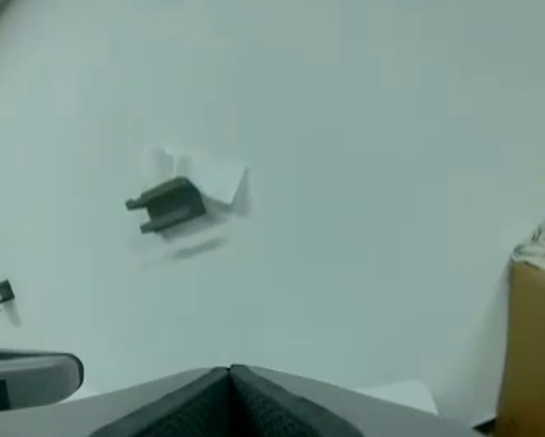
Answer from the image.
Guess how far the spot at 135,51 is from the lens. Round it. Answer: 62 centimetres
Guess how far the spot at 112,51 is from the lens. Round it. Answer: 63 centimetres
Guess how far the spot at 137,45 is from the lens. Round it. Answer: 62 centimetres
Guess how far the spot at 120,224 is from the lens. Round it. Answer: 66 centimetres
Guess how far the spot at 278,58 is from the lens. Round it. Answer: 58 centimetres
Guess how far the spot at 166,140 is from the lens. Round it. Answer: 63 centimetres
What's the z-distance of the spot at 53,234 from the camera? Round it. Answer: 71 centimetres
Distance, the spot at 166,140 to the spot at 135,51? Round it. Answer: 33 centimetres
